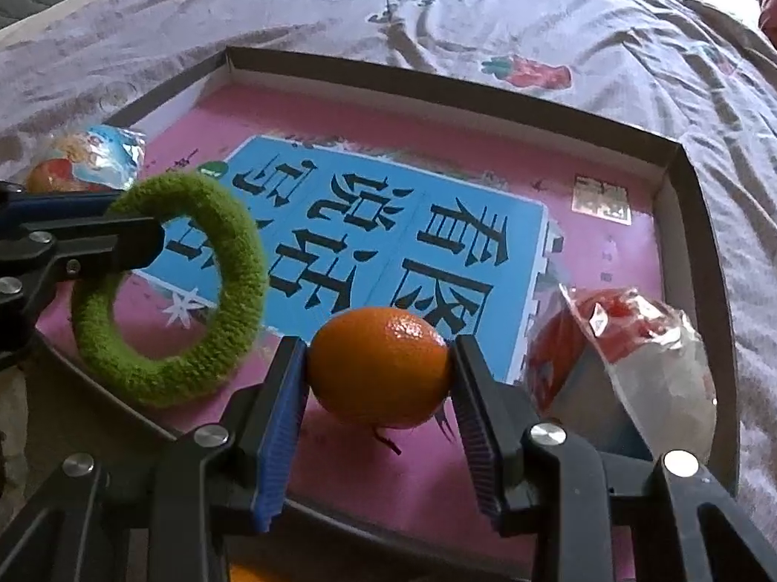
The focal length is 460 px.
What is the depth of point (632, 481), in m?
0.065
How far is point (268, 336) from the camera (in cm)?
15.5
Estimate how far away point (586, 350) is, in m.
0.101
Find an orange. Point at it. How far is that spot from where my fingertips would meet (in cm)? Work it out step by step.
Where the fingertips would meet: pixel (385, 357), depth: about 12.9 cm
Orange: pixel (379, 367), depth: about 10.7 cm
Ahead = object depth - fingertip depth = 10.7 - 12.9 = -2.2 cm
Right of the fingertips: about -0.2 cm
Down from the fingertips: about -0.4 cm
Distance = sqrt(ahead^2 + right^2 + down^2) = sqrt((-2.2)^2 + (-0.2)^2 + (-0.4)^2) = 2.2 cm
